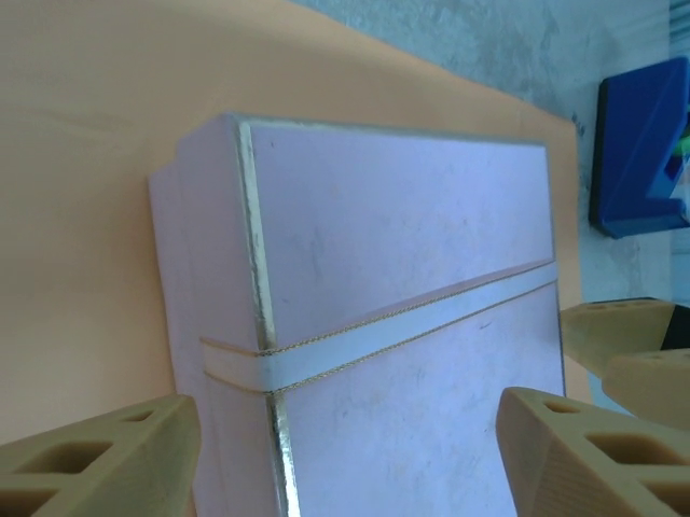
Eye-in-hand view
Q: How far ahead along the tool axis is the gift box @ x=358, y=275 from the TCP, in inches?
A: Looks like 1.1 in.
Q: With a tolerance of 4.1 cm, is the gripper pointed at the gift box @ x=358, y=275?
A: yes
